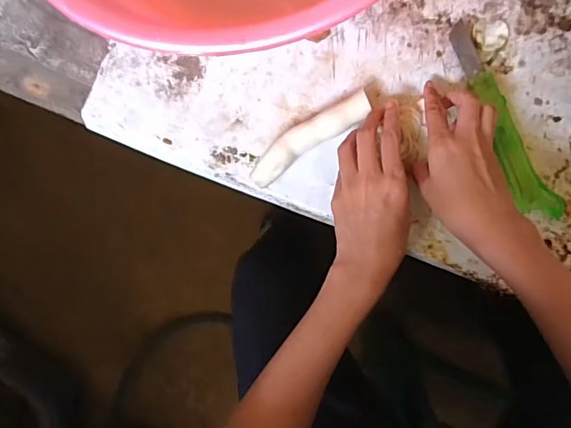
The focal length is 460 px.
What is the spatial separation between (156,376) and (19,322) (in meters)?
0.356

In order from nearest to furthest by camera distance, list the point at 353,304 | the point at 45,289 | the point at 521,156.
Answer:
1. the point at 353,304
2. the point at 521,156
3. the point at 45,289

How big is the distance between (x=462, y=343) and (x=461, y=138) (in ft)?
1.994

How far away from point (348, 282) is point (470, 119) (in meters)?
0.167

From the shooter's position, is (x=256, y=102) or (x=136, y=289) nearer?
(x=256, y=102)

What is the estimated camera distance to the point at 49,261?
112.9 centimetres

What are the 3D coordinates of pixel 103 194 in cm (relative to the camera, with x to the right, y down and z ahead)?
(-44.7, -4.8, 112.1)

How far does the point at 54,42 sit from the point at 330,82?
302 mm

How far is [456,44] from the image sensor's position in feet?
1.410

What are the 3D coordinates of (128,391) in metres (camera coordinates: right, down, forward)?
(-0.356, 0.402, 1.035)

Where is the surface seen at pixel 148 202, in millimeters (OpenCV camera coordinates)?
(-328, -26, 1097)

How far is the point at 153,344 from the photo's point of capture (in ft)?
3.472

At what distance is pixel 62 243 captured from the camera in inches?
44.71

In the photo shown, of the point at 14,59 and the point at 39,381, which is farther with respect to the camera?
the point at 39,381

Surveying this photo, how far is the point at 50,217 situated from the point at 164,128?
2.698ft

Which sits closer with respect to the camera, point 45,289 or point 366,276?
point 366,276

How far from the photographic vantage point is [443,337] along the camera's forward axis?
0.884 meters

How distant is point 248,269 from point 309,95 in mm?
237

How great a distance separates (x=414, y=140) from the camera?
428 mm

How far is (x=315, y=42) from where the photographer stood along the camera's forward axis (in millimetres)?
458

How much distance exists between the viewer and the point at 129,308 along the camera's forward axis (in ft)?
3.543

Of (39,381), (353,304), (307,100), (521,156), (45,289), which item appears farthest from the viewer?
(45,289)

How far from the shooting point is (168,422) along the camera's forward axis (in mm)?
1017
